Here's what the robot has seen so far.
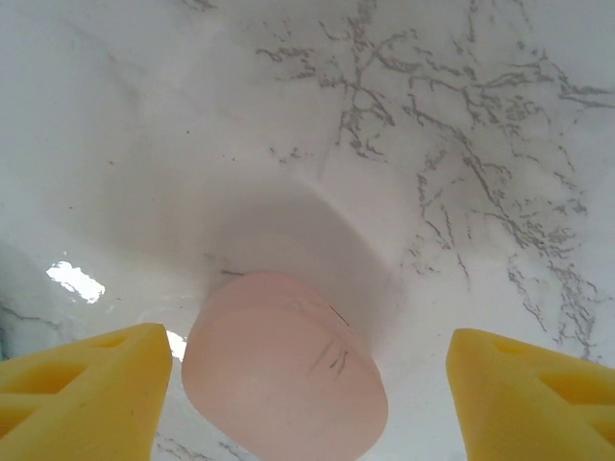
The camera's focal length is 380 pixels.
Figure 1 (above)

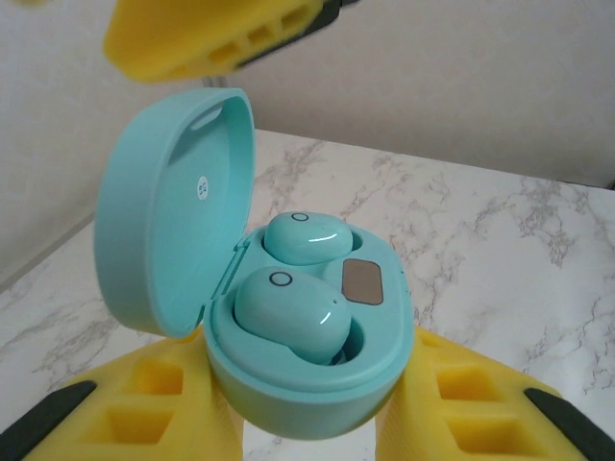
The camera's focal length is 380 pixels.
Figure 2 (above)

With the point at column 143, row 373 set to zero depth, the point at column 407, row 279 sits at 0.36 meters.
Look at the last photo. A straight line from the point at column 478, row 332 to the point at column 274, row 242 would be 0.35 meters long.
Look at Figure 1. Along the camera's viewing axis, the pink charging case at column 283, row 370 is 0.09 meters out.
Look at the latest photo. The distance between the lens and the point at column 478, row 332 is 0.38 meters.
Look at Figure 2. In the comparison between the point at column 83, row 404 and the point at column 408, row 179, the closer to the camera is the point at column 83, row 404.
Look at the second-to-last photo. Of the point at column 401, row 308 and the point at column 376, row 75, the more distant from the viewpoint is the point at column 401, row 308.
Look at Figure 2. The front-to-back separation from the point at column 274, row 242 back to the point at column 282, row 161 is 0.54 meters.
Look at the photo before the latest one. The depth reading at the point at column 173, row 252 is 0.10 meters.
